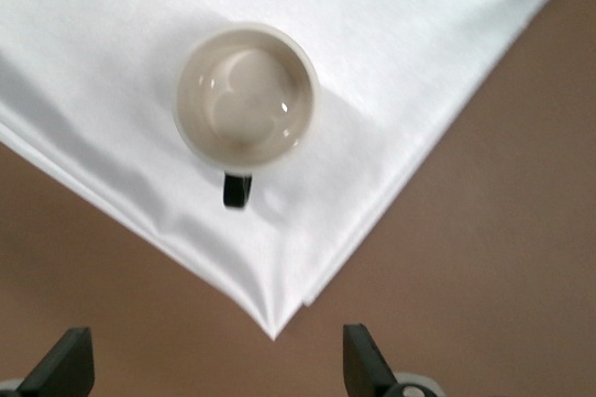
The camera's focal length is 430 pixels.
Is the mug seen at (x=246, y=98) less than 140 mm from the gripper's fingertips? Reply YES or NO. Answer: NO.
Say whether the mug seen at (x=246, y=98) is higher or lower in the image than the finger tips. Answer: Higher.
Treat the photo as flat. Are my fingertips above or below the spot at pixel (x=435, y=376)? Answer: Above.
